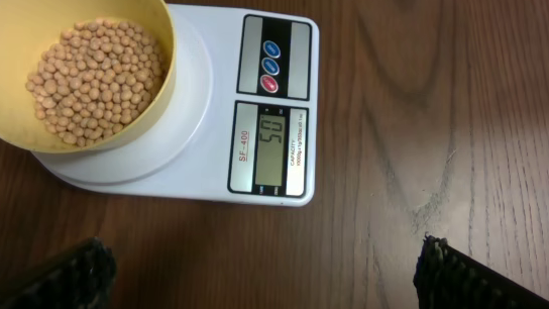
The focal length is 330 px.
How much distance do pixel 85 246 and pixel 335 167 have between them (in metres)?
0.197

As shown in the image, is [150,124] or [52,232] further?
[52,232]

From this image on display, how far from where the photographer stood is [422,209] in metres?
0.252

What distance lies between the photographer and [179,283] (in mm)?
237

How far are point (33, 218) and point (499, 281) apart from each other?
28.9 centimetres

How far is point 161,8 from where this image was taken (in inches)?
7.42

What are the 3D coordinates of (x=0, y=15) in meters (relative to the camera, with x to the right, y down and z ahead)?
(-0.166, -0.084, 0.190)

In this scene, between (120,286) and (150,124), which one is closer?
(150,124)

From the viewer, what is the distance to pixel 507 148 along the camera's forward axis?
10.36 inches

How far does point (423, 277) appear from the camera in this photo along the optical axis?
0.100 meters

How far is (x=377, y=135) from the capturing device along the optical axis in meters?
0.263

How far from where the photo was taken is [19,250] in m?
0.239

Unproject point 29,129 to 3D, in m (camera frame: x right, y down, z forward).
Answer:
(-0.151, -0.015, 0.197)

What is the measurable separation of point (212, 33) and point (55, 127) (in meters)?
0.130

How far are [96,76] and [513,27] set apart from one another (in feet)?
1.120

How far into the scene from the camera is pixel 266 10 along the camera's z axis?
28.4 cm

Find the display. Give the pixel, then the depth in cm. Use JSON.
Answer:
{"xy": [270, 144], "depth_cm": 24.0}
